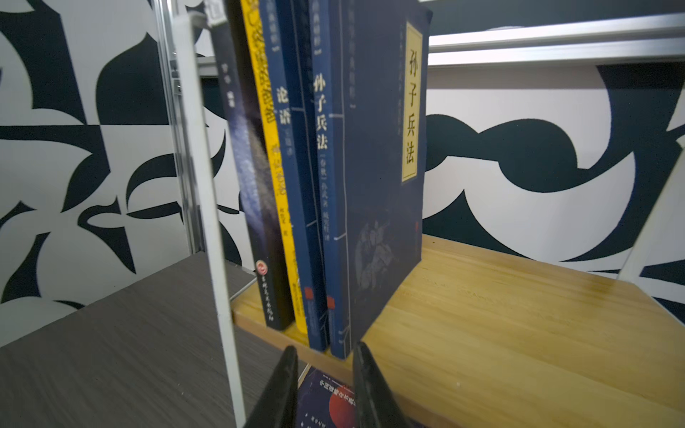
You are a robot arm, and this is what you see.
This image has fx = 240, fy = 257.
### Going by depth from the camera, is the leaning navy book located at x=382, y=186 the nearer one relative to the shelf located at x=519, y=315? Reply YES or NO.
YES

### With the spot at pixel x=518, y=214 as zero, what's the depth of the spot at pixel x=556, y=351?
-17.3 cm

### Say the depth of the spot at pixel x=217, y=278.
14.7 cm

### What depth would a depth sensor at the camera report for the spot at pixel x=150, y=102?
51.3 cm

